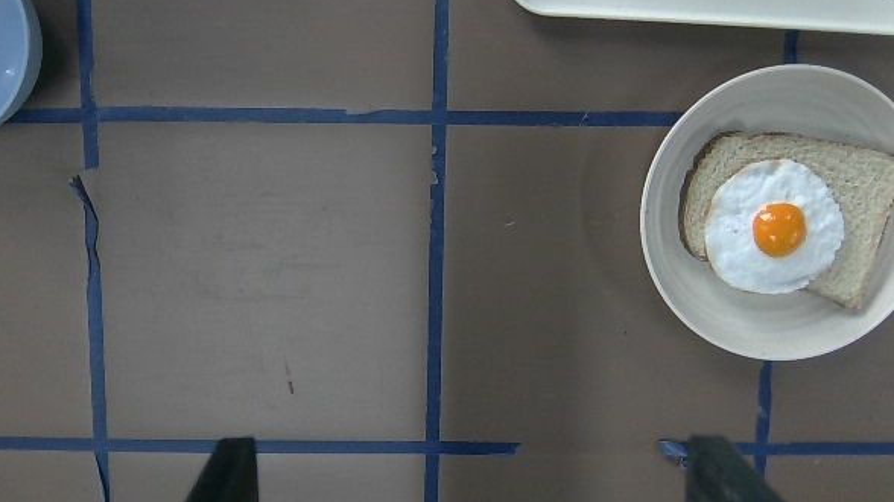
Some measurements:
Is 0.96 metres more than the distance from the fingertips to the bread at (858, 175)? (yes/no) Yes
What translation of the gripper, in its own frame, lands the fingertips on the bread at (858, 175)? Right 0.289 metres, up 0.041 metres and forward 0.319 metres
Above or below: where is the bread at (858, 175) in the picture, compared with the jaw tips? Above
